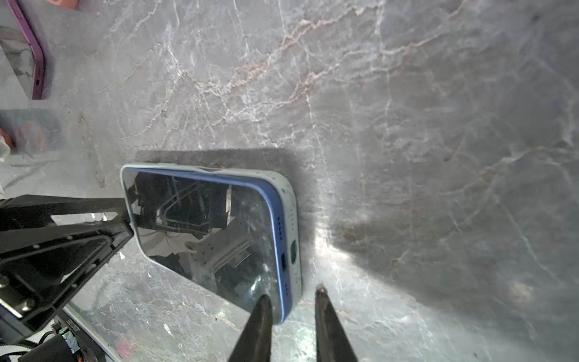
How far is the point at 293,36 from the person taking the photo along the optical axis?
0.099 metres

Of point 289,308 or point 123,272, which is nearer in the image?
point 289,308

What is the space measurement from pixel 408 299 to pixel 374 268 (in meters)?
0.017

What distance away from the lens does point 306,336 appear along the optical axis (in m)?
0.137

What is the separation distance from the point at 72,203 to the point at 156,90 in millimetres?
118

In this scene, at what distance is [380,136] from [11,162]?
1.982ft

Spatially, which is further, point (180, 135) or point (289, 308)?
point (180, 135)

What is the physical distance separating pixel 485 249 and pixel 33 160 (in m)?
0.510

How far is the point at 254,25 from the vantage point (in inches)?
4.20

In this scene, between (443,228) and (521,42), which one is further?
(443,228)

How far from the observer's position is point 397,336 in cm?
10.8

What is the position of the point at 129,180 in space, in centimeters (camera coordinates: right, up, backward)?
(-10.9, 0.1, -16.4)

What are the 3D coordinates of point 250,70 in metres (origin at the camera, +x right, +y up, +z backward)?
(-0.019, 0.050, -0.114)

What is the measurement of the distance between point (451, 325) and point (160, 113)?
19.0cm

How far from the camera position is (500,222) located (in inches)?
3.06

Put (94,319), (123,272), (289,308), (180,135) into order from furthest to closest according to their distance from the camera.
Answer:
1. (94,319)
2. (123,272)
3. (180,135)
4. (289,308)

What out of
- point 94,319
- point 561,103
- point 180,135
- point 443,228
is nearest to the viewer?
point 561,103

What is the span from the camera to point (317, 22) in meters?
0.092

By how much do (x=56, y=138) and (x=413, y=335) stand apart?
0.375 metres

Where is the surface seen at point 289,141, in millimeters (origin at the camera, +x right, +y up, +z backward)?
(0, 18, -112)

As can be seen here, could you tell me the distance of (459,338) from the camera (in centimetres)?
9.4

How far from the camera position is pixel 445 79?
7.6 cm

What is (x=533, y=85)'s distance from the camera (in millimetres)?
66
